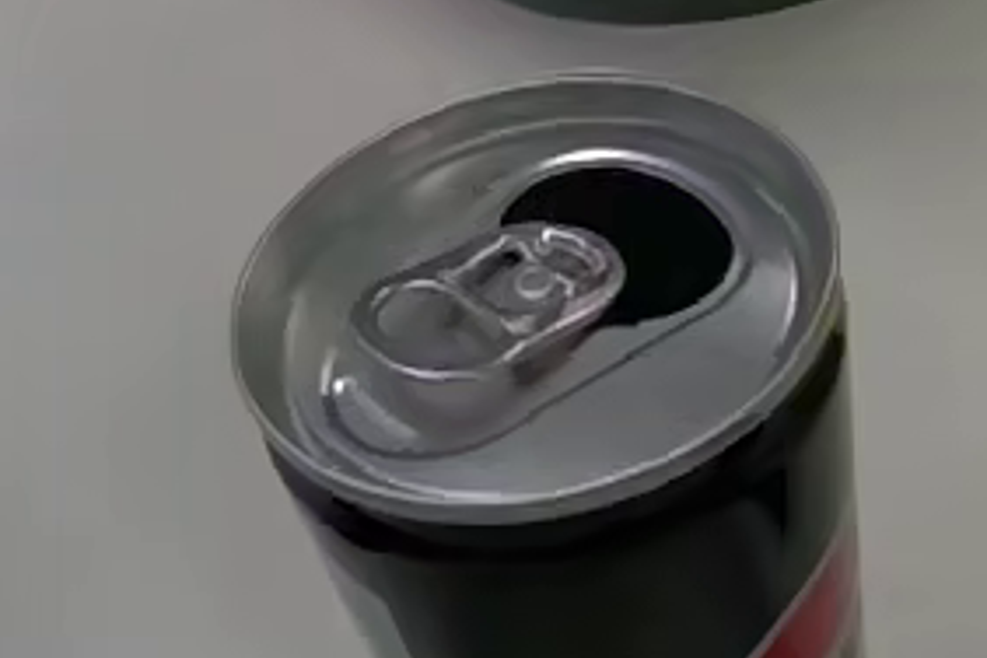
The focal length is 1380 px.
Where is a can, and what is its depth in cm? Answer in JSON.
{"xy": [558, 547], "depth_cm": 10.2}
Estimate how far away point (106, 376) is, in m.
0.265
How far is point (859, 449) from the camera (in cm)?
22.8
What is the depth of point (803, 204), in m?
0.118
